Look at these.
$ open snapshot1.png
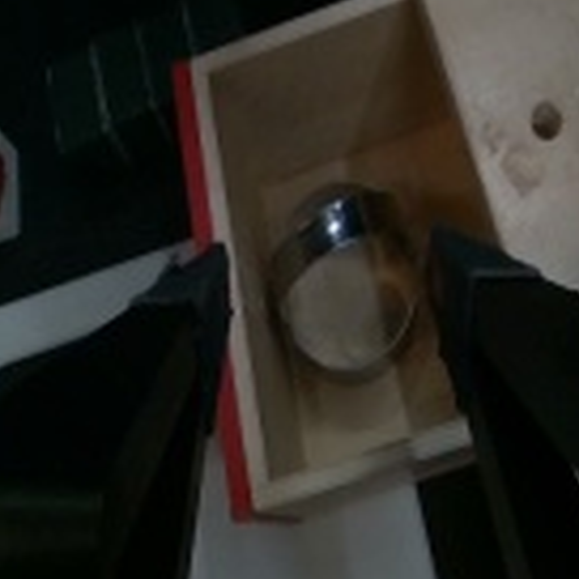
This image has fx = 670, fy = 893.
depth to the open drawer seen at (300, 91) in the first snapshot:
0.257m
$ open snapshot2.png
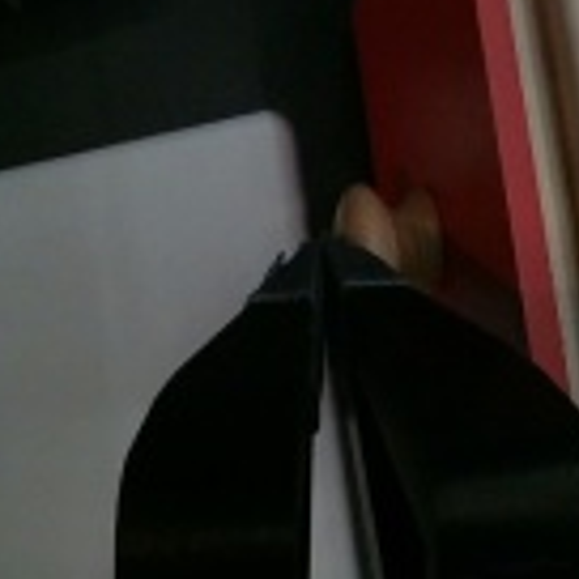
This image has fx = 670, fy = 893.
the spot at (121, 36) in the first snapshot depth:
0.307m
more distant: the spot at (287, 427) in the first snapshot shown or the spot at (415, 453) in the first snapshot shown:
the spot at (287, 427) in the first snapshot shown
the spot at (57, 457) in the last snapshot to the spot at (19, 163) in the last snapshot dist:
0.068m
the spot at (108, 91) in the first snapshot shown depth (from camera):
0.301m
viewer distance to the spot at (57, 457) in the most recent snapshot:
0.205m
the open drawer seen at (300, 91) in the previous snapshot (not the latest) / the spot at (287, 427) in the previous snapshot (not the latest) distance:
0.096m
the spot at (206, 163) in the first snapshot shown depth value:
0.222m
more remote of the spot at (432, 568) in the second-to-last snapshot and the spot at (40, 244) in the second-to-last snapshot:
the spot at (40, 244) in the second-to-last snapshot
